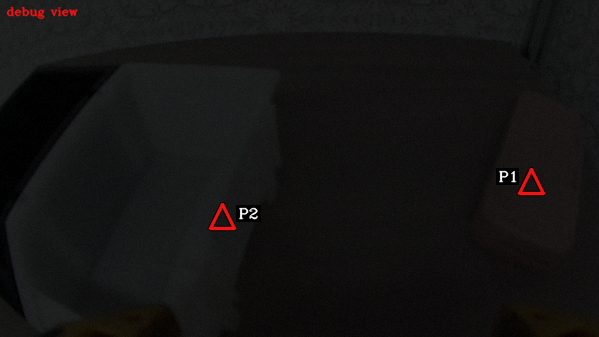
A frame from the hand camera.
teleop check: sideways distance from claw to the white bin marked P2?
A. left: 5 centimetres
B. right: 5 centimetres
A

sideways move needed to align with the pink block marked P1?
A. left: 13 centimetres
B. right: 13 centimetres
B

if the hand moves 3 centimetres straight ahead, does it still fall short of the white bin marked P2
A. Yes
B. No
A

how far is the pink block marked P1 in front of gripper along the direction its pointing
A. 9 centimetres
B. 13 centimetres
B

